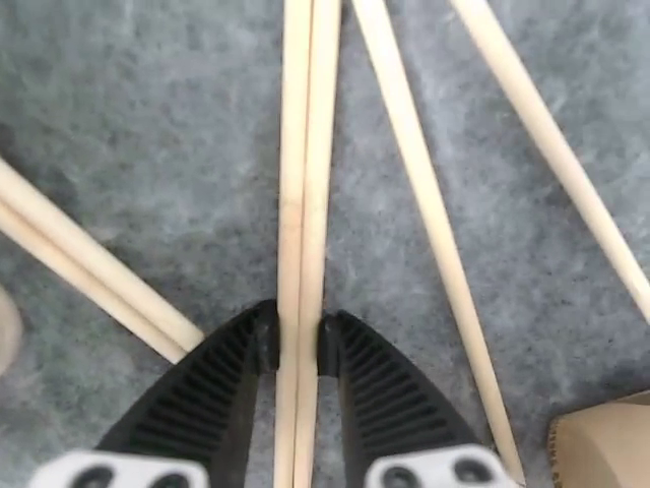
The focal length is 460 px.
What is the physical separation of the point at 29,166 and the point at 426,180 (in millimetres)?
99

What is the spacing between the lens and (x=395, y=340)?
0.14m

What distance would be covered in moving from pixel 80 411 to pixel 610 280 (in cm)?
16.7

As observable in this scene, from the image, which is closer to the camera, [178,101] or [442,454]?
[442,454]

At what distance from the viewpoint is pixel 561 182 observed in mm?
136

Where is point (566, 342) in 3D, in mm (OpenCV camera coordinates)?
(83, 33, 156)

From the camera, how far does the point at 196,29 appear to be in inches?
4.18

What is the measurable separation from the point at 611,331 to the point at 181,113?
6.05 inches

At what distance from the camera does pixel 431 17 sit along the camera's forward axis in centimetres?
11.4

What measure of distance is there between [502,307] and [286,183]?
0.264 feet

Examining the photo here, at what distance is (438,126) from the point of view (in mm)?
123

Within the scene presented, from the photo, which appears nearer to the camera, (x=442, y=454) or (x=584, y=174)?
(x=442, y=454)

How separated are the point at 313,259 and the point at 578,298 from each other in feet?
0.30

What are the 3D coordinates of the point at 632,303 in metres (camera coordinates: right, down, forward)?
(0.105, 0.020, 0.156)

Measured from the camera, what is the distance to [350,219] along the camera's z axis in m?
0.13

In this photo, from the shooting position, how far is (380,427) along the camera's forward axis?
0.09 m

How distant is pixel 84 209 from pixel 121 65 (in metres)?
0.04

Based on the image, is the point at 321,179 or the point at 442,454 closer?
the point at 442,454

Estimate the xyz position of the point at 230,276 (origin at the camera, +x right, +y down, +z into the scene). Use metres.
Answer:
(-0.025, 0.009, 0.128)

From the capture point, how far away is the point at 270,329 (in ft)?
0.39

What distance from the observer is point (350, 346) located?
0.376 ft
